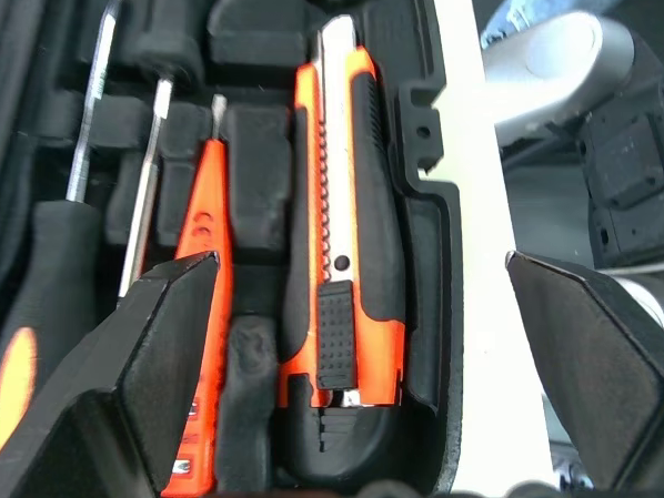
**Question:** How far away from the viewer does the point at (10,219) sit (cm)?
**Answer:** 12.8 centimetres.

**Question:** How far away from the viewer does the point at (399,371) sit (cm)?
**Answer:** 12.1 centimetres.

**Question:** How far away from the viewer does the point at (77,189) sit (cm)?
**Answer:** 13.6 centimetres.

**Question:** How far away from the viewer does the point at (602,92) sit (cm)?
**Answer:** 34.4 centimetres.

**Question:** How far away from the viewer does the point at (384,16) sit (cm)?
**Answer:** 16.6 centimetres.

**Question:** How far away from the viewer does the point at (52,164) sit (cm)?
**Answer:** 14.0 centimetres.

